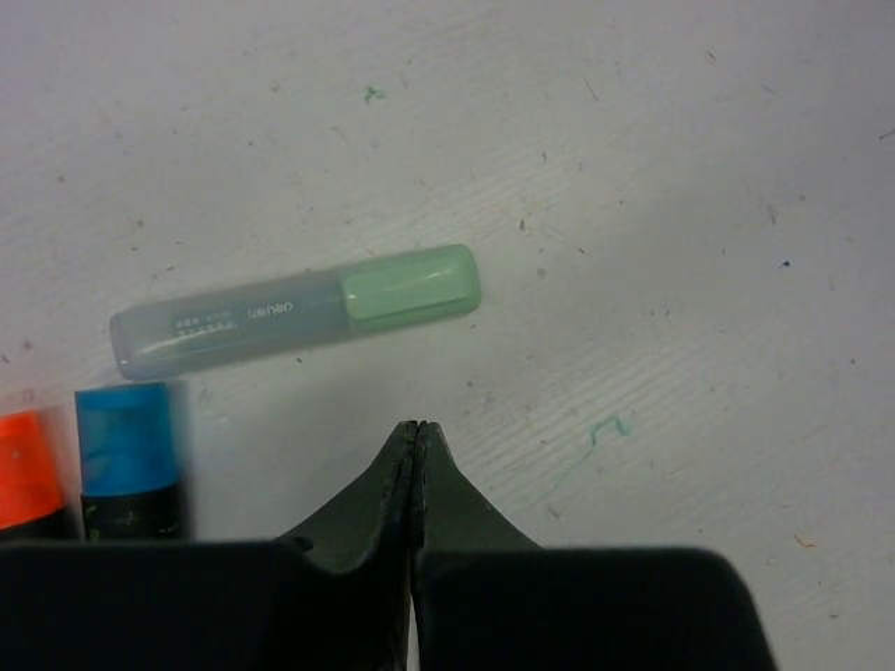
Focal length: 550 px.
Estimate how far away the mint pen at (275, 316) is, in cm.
18.3
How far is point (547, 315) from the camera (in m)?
0.198
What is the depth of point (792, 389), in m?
0.213
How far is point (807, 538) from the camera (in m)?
0.214
